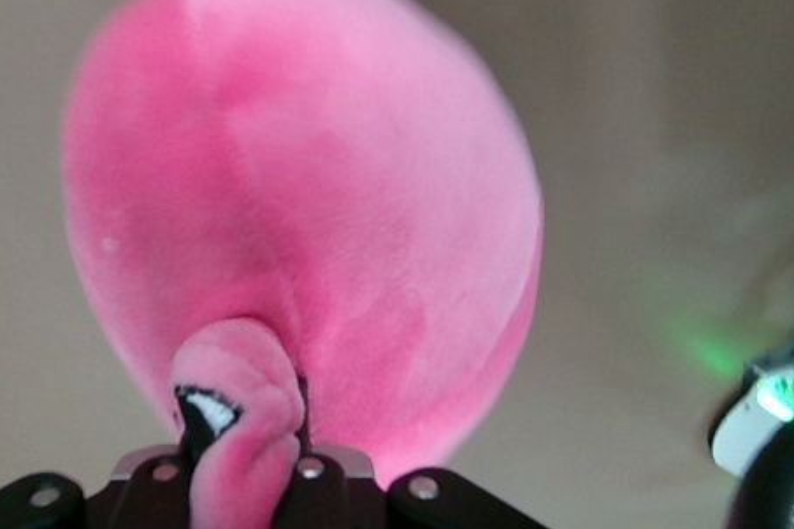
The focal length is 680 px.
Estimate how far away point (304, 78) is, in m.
0.184
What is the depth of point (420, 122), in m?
0.180
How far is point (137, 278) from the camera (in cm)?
17.2
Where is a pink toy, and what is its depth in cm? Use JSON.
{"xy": [303, 190], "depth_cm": 16.9}
